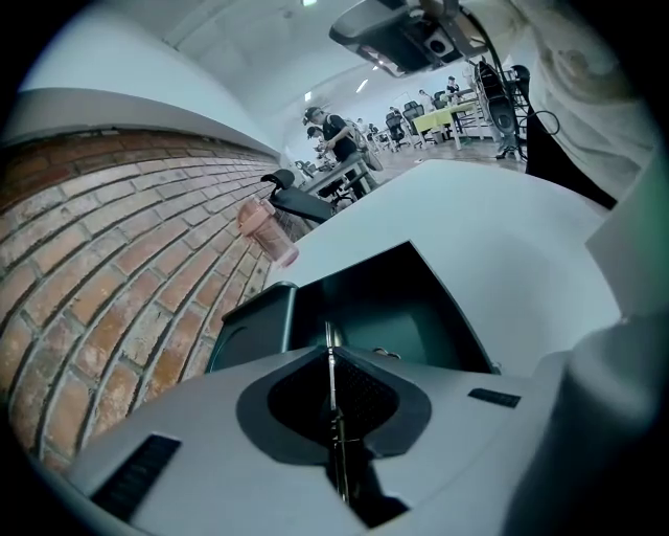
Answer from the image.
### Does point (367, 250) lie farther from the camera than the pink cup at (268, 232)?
no

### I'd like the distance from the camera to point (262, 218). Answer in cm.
approx. 33.6 cm

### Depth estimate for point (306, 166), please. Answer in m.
approx. 2.865 m

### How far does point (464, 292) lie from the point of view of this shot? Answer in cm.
approx. 13.7 cm

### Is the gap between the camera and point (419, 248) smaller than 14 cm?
no

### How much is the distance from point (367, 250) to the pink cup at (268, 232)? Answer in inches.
approx. 9.3 in

